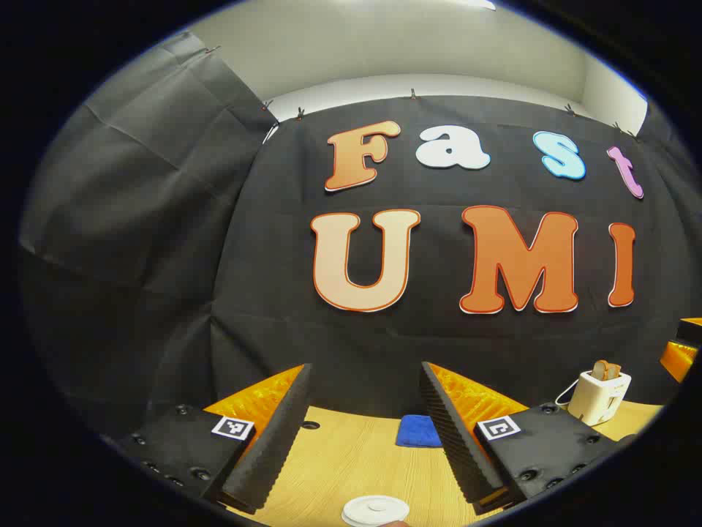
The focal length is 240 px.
Camera distance of the blue cloth at pixel (418,432)? Roughly is fine.
=> 17 inches
How far into the scene is the point at (254,397), counting from the camera? Roughly is fine.
=> 4 inches
Next, the distance between the point at (350,364) and the blue cloth at pixel (418,432). Roughly is fine.
=> 12 inches
am i right that the point at (487,380) is further from camera than the point at (350,364)
(Y/N)
=> N
Checking: how far is the point at (373,248) from my camera right now? Roughly is fine.
=> 26 inches
What's the length of the vector from the point at (363,397) to the point at (487,380)? Roughly is fine.
=> 15 inches
